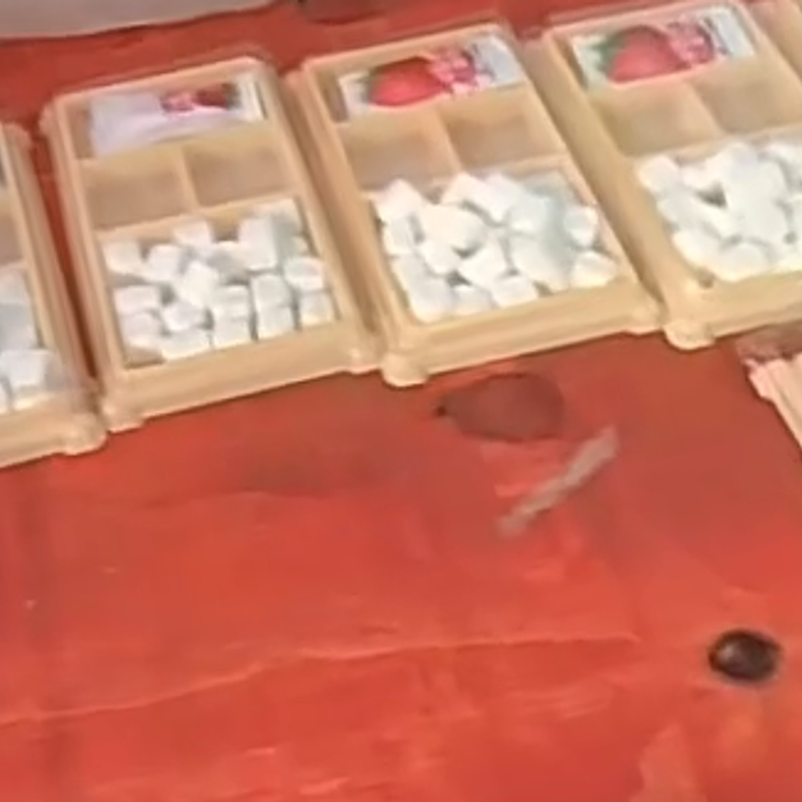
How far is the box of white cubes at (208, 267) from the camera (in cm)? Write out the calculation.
Edge pixels: (163, 72), (243, 394)
Actual span ≈ 10.0 cm
Span in pixels = √((243 - 163)² + (394 - 72)²) = 332 px
Focal length ≈ 1380 px
Depth = focal length × actual span / span in pixels = 1380 × 10.0 / 332 = 41.6 cm
